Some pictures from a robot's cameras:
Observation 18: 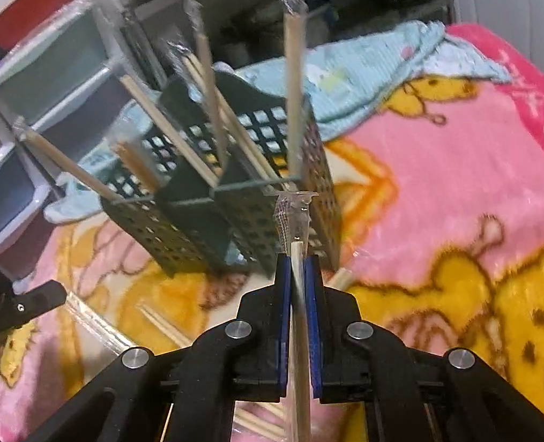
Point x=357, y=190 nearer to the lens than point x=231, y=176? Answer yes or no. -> no
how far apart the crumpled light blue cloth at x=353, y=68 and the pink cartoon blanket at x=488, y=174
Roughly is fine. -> 25 cm
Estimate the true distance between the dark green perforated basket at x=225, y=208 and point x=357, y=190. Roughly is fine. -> 14 cm
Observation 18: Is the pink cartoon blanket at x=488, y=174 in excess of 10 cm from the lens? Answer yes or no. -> yes
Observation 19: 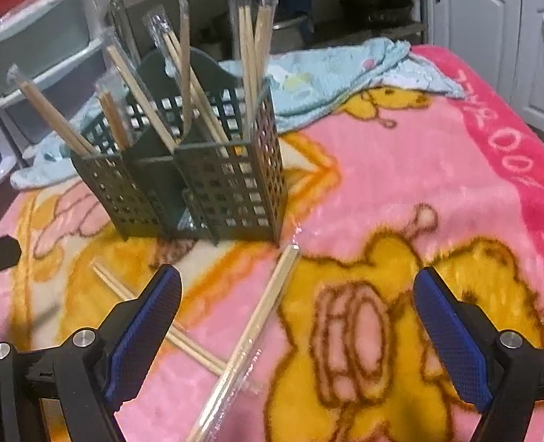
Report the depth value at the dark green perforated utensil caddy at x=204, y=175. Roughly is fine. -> 24 cm
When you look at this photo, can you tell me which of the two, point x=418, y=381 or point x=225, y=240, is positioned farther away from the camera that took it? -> point x=225, y=240
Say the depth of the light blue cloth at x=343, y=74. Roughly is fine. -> 45 cm
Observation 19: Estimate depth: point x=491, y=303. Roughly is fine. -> 20 cm
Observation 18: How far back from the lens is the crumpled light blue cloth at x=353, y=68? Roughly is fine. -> 41 cm
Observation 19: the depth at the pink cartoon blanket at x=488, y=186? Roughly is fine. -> 26 cm
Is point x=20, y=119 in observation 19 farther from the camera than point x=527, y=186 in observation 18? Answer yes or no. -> yes
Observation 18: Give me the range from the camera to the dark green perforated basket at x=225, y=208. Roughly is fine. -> 22 cm
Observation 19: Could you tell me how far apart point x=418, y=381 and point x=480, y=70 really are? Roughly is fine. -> 136 cm
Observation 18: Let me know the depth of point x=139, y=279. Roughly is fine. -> 33 cm
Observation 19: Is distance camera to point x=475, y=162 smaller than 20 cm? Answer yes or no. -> no
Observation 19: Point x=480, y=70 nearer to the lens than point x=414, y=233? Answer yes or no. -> no
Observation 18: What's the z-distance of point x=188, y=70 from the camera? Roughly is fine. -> 22 cm
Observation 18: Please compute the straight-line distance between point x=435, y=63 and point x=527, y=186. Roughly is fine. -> 25 cm
